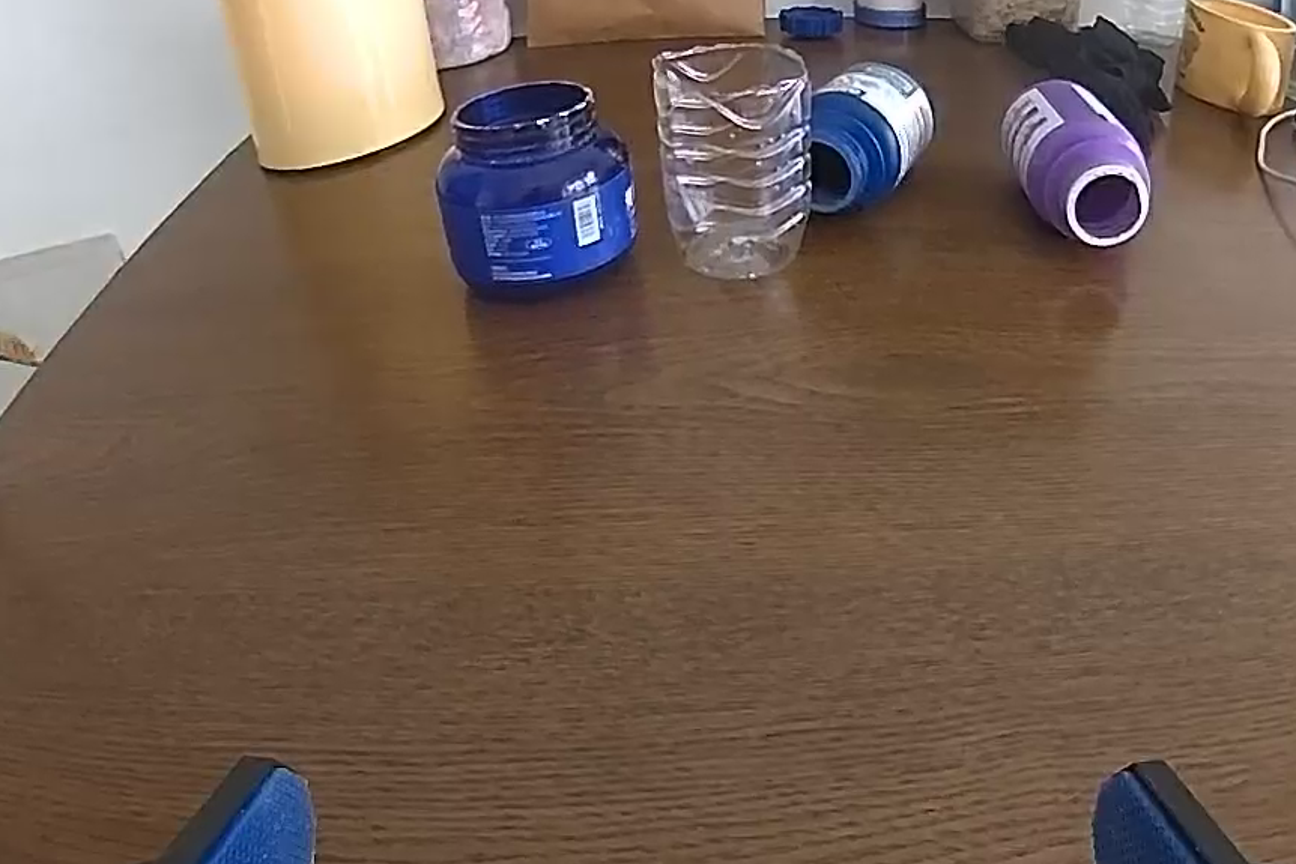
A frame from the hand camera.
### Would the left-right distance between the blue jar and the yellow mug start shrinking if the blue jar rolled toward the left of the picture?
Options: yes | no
no

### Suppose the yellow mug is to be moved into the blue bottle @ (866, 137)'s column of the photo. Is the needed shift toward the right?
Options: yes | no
no

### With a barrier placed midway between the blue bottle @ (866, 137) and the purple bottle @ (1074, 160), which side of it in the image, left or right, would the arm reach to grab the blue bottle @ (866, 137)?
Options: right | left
left

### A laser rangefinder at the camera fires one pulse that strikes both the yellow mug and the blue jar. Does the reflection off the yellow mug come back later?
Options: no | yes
yes

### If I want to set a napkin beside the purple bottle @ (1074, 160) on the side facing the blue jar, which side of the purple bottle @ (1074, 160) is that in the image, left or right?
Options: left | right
left

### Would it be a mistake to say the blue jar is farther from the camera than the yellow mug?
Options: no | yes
yes

